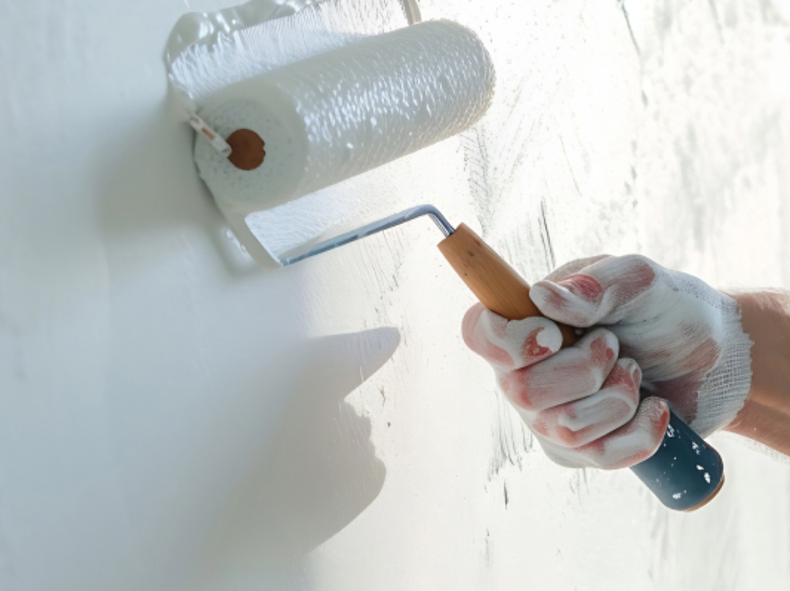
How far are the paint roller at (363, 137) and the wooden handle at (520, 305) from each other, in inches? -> About 3.5 inches, straight-line.
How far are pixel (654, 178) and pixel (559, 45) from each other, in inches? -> About 4.4 inches, straight-line.
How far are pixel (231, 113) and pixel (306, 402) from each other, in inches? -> About 4.8 inches, straight-line.
